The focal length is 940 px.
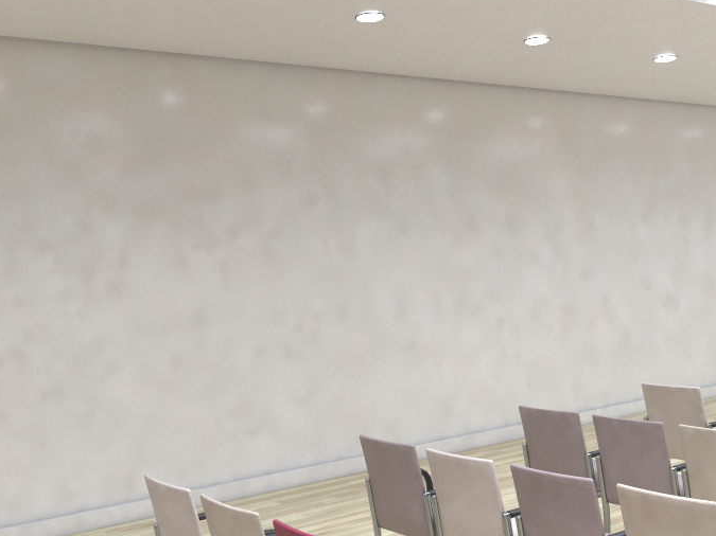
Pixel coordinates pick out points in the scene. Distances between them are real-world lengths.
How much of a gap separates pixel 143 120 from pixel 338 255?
2.07 m

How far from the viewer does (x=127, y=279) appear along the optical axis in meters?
6.95

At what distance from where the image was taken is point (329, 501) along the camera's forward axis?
23.5ft

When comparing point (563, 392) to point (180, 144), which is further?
point (563, 392)

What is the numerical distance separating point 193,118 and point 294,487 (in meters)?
3.10

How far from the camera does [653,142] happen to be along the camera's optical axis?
10.9 metres

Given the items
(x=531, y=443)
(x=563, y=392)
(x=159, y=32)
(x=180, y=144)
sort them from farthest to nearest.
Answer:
(x=563, y=392) → (x=180, y=144) → (x=159, y=32) → (x=531, y=443)

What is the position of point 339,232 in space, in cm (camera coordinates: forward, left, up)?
(816, 16, 31)

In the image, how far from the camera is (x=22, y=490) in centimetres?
642

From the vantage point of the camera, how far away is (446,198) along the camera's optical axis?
352 inches

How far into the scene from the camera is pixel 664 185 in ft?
36.2

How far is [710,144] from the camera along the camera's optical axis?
38.1ft

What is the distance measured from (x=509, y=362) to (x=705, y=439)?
4.65 m

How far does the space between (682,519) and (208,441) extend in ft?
14.9

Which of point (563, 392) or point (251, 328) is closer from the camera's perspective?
point (251, 328)

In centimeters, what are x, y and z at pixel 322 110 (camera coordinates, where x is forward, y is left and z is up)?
(809, 30, 135)

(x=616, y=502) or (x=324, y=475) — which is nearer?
(x=616, y=502)

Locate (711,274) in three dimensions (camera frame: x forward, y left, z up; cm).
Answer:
(1155, -426, -9)

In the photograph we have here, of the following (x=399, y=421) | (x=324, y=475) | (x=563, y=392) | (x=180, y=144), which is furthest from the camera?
(x=563, y=392)

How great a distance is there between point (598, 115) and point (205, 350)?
5.37 meters

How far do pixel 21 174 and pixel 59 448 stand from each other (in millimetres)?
1958

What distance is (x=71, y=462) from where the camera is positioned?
6634 millimetres

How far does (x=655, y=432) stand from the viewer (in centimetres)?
499
